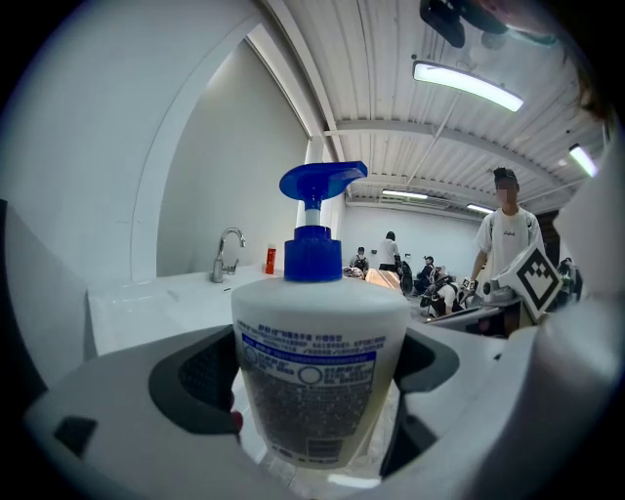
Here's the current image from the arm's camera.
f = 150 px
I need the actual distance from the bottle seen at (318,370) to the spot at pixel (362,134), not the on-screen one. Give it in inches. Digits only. 115.1
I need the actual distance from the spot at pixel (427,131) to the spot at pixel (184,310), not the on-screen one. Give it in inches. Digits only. 113.5
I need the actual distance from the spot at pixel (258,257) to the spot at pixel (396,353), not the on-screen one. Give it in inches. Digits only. 48.0
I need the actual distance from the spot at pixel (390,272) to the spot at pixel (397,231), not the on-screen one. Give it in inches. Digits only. 90.1
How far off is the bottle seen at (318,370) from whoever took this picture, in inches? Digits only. 2.0
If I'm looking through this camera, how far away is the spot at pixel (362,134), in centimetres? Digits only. 202.1
